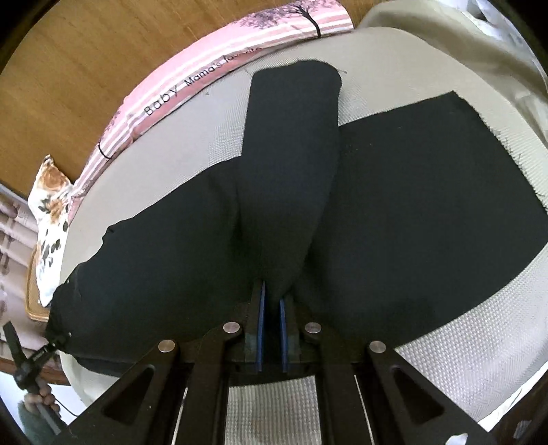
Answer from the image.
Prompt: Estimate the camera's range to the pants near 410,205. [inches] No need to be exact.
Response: 5

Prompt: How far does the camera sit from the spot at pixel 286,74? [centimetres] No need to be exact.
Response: 19

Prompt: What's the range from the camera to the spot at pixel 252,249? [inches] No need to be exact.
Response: 6

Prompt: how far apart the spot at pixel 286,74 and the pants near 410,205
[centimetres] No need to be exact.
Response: 19

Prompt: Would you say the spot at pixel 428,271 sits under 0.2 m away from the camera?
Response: Yes.

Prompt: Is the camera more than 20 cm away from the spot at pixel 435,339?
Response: No.

